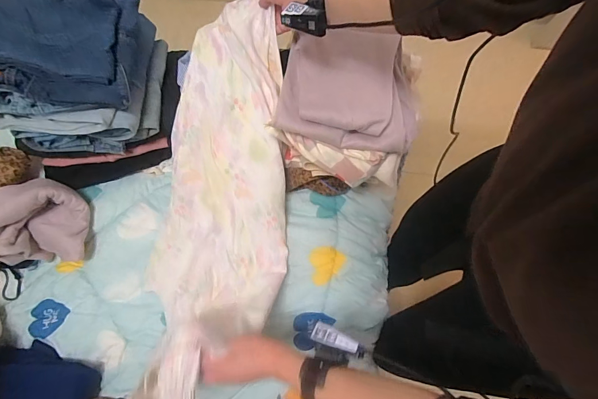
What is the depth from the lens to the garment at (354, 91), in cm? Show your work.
Edge pixels: (277, 106), (417, 106)
True size parallel to the image plane: about 24.6 cm
Apparent size = 417 - 277 = 140 px
Focal length: about 330 px
Distance from the camera = focal length * true size / apparent size = 330 * 24.6 / 140 = 58.0 cm
